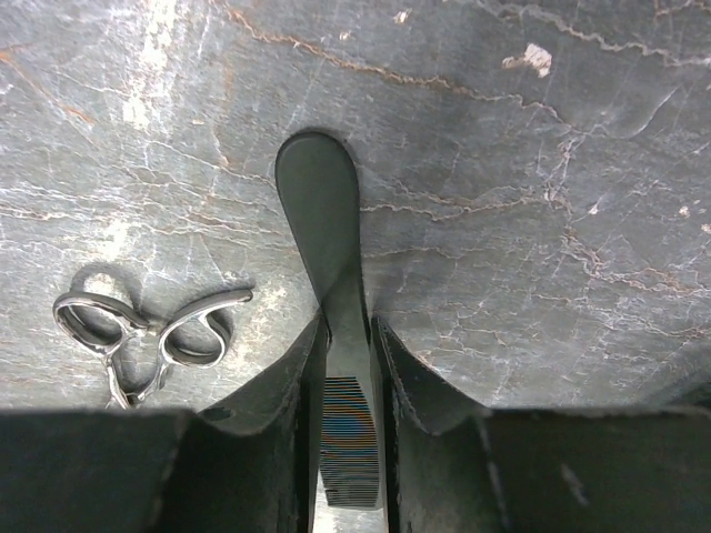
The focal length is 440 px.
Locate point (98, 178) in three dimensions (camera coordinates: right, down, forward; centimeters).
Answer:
(-6.9, -2.4, 11.7)

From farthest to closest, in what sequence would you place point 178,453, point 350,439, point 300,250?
point 350,439, point 300,250, point 178,453

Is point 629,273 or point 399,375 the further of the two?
point 629,273

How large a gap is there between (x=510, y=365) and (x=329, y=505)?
0.461ft

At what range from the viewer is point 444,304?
0.470 feet

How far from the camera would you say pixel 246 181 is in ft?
0.38

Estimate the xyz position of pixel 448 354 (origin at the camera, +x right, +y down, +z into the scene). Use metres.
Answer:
(0.035, 0.032, 0.159)

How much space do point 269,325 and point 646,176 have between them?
121mm

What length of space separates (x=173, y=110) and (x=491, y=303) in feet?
0.36

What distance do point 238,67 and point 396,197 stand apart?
50 mm

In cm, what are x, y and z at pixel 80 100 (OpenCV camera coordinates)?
(-6.6, -4.0, 10.4)

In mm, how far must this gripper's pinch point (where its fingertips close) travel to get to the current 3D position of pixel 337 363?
19

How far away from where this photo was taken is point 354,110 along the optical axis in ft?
0.34

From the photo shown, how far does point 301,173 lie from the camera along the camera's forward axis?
11.3cm

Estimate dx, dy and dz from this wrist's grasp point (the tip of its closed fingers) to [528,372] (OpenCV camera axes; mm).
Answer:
(68, 19, 16)

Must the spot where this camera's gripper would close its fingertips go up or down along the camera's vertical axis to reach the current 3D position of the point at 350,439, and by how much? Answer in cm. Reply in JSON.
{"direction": "down", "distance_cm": 5.5}

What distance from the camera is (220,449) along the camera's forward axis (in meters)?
0.04

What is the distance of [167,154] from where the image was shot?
112 millimetres

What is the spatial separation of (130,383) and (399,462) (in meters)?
0.13

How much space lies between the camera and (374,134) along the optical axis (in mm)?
108

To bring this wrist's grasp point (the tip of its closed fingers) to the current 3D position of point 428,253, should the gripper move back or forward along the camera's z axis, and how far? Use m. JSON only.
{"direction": "back", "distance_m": 0.018}

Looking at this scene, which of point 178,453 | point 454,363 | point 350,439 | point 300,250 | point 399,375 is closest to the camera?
point 178,453

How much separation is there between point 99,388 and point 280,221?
11.6 centimetres

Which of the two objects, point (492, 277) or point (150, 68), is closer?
point (150, 68)

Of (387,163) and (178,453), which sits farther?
(387,163)

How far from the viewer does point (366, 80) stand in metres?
0.10

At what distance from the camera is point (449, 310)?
14.5cm
